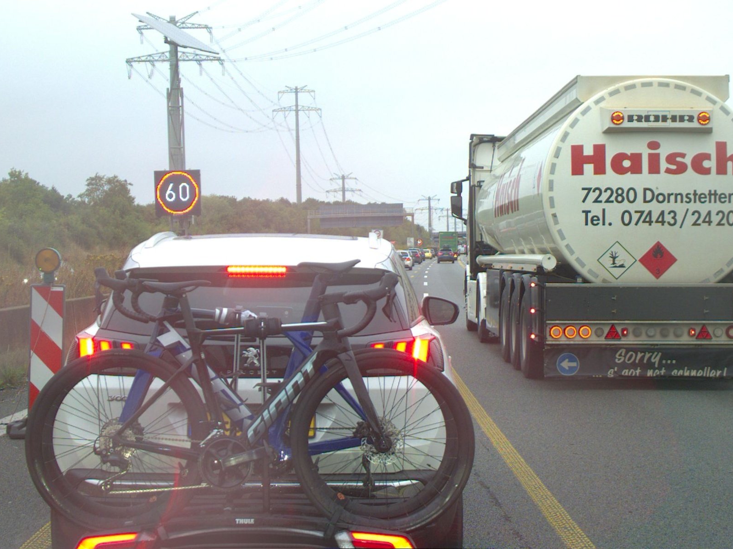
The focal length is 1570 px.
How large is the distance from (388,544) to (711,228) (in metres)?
11.1

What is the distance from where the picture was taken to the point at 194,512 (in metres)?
5.78

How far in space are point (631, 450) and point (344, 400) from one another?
6.59 metres

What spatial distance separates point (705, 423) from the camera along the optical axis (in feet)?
45.2

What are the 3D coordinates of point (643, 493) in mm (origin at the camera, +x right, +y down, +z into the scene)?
(1720, 1354, 9779)

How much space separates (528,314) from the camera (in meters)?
19.5

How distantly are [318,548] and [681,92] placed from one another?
1140 cm

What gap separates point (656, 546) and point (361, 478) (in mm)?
2313

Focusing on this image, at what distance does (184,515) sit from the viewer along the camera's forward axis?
5746 mm

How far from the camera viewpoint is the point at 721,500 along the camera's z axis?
9.59 m

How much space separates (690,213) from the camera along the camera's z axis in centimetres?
1608

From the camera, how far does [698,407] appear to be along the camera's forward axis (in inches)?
595

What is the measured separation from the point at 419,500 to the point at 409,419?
0.35 m

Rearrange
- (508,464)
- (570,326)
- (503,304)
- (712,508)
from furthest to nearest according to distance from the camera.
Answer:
(503,304) > (570,326) > (508,464) > (712,508)

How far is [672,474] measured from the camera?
10717 mm

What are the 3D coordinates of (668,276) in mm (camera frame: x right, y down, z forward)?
(3105, 15, 16175)

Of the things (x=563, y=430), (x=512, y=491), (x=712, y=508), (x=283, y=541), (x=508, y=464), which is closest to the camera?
(x=283, y=541)

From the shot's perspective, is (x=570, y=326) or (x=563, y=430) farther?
(x=570, y=326)

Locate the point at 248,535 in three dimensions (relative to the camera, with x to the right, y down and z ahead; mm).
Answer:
(-425, 936, 5650)

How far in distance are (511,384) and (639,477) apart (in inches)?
283

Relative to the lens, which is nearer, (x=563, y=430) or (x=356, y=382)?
(x=356, y=382)

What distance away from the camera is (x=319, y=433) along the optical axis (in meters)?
5.98

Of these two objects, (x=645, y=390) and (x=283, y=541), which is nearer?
(x=283, y=541)
